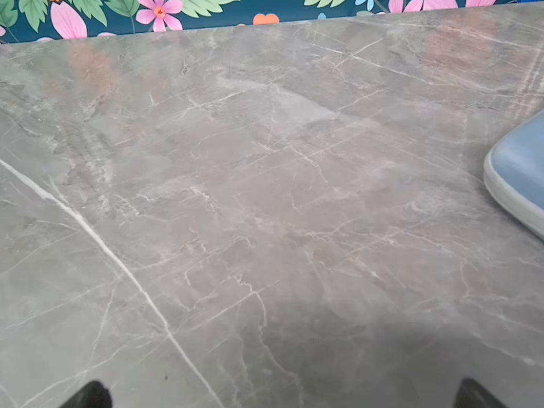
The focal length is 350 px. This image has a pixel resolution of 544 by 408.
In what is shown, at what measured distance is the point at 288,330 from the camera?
0.588ft

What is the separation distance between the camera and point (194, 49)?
376mm

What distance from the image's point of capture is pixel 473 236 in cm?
19.9

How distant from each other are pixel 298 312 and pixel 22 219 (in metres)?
0.206

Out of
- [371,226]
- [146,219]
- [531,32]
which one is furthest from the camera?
[531,32]

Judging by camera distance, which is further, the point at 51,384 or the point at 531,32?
the point at 531,32

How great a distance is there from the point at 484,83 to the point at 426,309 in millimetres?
204

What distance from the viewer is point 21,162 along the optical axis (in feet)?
0.939

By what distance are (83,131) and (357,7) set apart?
30.0cm

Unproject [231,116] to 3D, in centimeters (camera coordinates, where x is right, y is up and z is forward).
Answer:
(-3.3, 7.0, 29.3)

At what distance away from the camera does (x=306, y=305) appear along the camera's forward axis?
186mm

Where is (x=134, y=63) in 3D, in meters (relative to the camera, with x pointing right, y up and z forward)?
(-0.147, 0.141, 0.370)

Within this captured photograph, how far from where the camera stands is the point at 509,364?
0.158 meters

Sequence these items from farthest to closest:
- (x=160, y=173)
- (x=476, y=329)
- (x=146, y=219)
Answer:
(x=160, y=173) > (x=146, y=219) > (x=476, y=329)

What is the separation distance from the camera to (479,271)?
7.34 inches

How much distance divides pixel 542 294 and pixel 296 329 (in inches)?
4.97

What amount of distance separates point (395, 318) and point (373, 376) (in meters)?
0.030

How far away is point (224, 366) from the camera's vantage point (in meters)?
0.172

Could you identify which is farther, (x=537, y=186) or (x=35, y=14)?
(x=35, y=14)

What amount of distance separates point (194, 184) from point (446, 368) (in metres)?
0.184

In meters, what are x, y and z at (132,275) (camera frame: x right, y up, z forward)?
(-0.084, -0.040, 0.210)

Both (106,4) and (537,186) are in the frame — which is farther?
(106,4)

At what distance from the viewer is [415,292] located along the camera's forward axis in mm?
183
